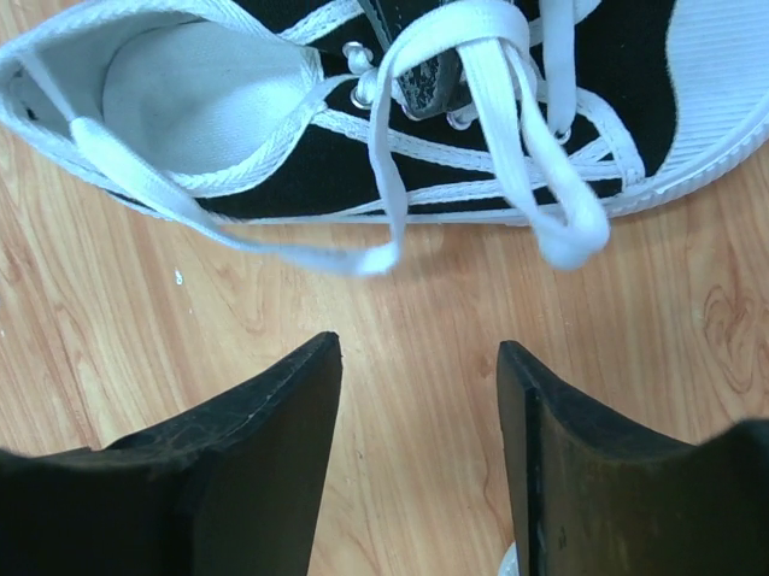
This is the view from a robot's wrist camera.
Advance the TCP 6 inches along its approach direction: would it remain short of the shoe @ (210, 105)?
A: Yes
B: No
B: No
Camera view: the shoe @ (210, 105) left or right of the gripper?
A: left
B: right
A: left
